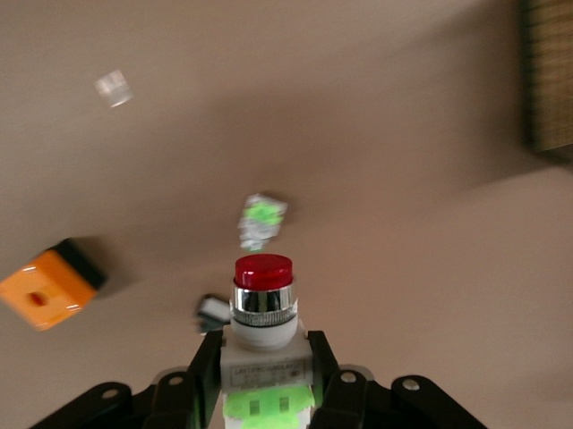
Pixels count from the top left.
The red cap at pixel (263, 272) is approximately 22 millimeters in width.
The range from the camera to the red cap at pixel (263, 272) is 135 millimeters.
